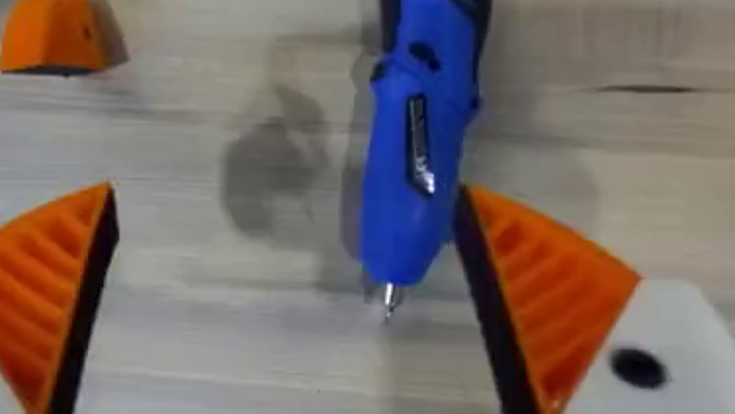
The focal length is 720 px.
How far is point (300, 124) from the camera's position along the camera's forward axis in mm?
382

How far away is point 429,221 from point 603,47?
0.437 feet

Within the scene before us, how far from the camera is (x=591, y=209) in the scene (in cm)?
40.0

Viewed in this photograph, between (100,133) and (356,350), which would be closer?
(100,133)

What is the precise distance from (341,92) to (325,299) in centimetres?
11.5

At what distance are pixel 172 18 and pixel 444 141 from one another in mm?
157

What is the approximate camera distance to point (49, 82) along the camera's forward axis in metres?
0.370

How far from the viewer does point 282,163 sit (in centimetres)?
38.5

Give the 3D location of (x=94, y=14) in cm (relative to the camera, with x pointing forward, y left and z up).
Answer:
(36.5, 14.6, 10.3)

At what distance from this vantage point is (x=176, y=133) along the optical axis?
0.379 m

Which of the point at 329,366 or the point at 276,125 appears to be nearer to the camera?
the point at 276,125

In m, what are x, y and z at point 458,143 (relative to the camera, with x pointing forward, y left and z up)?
(0.356, -0.043, 0.031)

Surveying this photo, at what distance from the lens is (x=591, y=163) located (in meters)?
0.395

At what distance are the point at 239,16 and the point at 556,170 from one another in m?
0.188

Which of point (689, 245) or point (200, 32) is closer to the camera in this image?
point (200, 32)

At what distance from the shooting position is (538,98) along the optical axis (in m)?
0.387

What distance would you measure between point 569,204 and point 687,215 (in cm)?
6.2

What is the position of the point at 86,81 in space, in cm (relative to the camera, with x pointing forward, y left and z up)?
(37.1, 15.2, 6.8)

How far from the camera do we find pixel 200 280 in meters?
0.394

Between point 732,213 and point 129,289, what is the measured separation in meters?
0.328

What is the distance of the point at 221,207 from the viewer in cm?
38.7
